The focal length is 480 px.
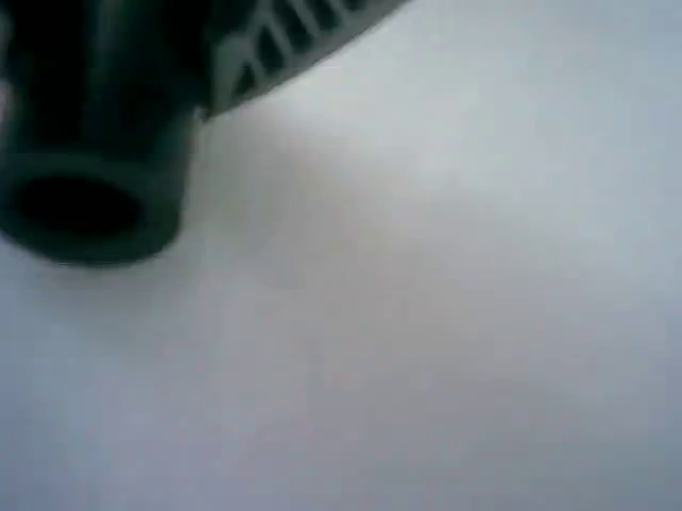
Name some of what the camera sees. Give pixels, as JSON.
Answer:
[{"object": "dark sleeve", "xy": [90, 181]}]

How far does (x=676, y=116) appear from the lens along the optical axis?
116 mm
